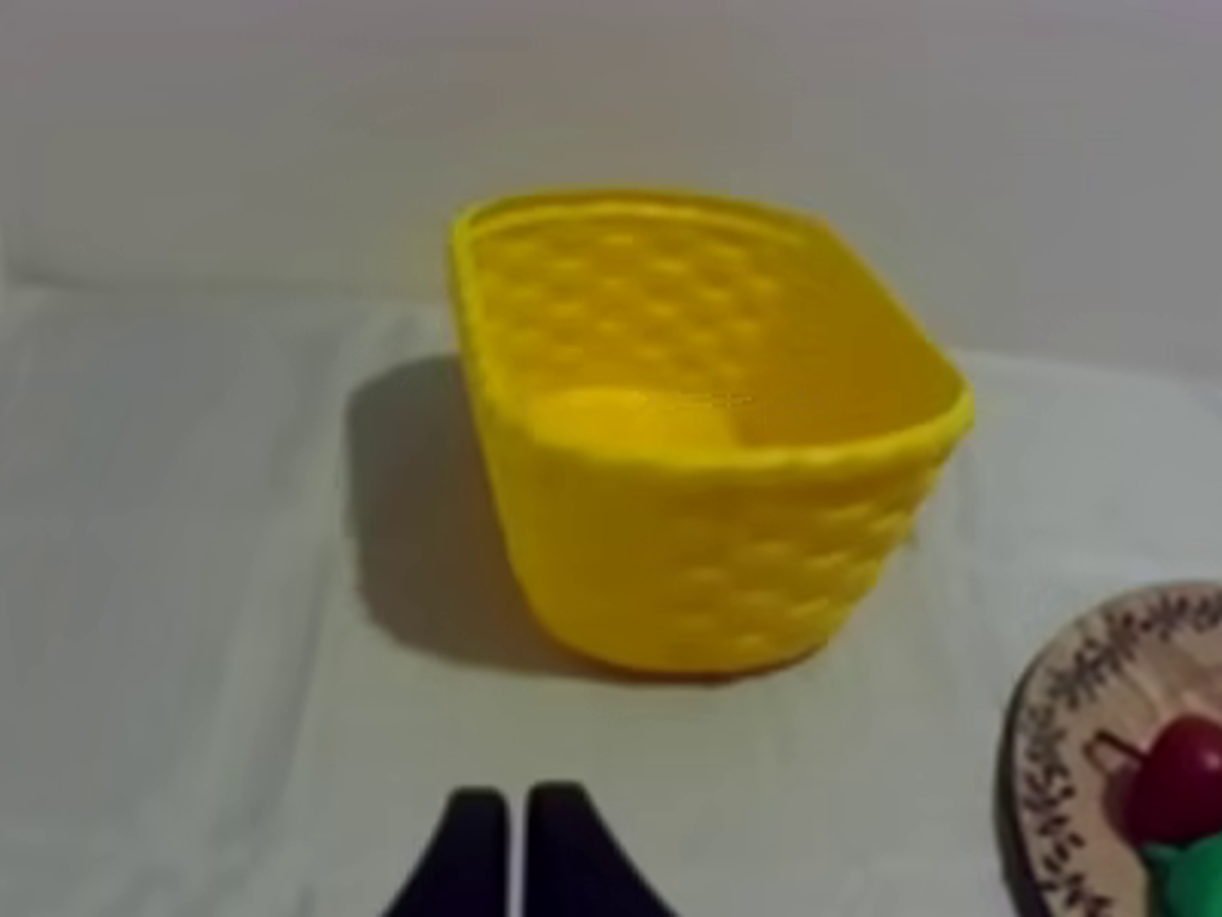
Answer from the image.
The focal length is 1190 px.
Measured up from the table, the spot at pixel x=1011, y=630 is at 0 mm.
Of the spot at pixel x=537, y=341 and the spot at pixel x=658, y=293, the spot at pixel x=537, y=341 is lower.
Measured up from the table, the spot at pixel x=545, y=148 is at 95 mm.
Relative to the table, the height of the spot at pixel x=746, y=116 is 126 mm.
